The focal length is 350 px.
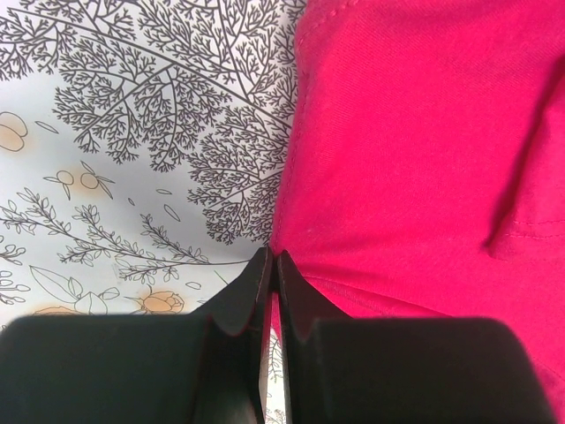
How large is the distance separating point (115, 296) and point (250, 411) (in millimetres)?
116

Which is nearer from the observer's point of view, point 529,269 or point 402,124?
point 402,124

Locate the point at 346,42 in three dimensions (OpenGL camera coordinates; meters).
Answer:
(0.021, 0.052, -0.104)

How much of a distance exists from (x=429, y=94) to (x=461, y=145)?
24 millimetres

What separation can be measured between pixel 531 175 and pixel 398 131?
5.4cm

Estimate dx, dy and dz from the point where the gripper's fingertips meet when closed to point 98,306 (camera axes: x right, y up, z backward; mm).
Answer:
(-84, -26, -17)

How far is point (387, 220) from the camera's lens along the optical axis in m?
0.14

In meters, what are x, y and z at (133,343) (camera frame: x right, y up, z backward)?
(-0.013, -0.012, -0.032)

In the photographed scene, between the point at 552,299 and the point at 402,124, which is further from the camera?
the point at 552,299

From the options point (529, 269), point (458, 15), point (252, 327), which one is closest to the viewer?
point (252, 327)

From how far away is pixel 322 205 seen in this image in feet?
0.44

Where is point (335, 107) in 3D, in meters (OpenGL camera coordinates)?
(0.020, 0.035, -0.114)

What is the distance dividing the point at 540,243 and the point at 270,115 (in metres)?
0.12

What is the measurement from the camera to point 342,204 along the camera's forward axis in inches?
5.28

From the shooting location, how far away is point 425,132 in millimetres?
121

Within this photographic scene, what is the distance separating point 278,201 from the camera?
0.440 ft

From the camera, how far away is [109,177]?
0.13 meters

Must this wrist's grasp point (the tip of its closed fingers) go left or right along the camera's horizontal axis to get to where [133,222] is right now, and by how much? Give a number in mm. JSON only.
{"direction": "left", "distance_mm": 57}

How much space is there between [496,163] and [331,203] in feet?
0.21

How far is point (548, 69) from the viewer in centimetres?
11.1

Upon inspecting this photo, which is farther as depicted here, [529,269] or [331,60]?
[529,269]

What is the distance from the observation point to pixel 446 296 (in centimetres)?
16.1

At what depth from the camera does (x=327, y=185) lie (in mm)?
130

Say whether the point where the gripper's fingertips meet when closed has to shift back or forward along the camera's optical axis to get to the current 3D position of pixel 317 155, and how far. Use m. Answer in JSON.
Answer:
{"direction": "back", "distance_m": 0.027}

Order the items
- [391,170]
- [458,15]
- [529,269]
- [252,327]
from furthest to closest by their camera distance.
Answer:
1. [529,269]
2. [391,170]
3. [458,15]
4. [252,327]

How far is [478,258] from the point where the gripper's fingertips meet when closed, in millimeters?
90

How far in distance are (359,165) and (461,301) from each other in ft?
0.29
